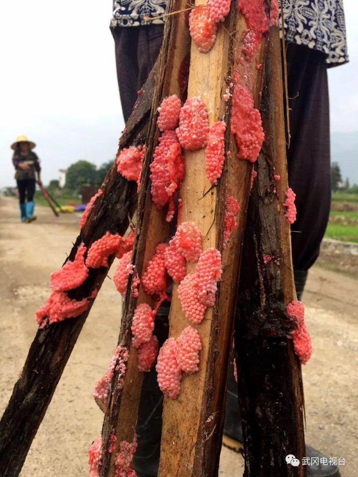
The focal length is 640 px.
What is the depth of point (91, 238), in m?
1.37
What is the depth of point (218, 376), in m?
1.29
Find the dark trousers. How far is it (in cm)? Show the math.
Location: (308, 150)
Endpoints: (305, 47), (308, 266)
Apparent span = √((308 - 305)² + (266 - 47)²) = 219 px
Physical span ≈ 50.0 cm
Depth = focal length · physical span / apparent span = 640 · 50.0 / 219 = 146.1 cm
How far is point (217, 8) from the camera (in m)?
1.29
